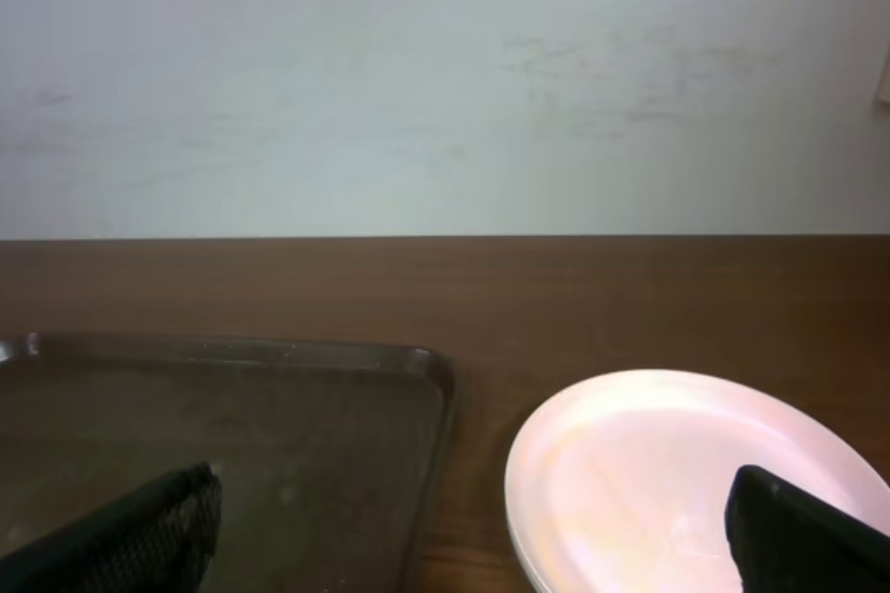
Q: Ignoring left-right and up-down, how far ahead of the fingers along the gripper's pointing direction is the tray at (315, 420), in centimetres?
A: 22.1
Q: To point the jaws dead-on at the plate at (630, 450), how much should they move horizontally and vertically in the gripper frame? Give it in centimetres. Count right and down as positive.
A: [9.4, 14.4]
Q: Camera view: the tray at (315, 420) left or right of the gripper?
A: left
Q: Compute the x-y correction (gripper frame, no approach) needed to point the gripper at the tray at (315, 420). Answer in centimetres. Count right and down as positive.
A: [-10.6, 15.7]
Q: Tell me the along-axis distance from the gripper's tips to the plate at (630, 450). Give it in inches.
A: 7.0
